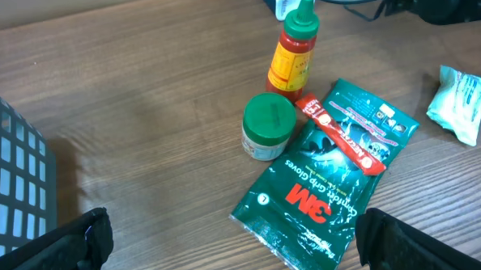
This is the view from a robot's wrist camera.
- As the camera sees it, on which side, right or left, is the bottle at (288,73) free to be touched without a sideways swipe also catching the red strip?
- left
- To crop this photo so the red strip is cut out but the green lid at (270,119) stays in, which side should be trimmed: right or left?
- right
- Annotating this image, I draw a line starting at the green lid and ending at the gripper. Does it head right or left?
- left
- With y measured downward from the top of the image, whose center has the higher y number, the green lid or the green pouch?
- the green pouch
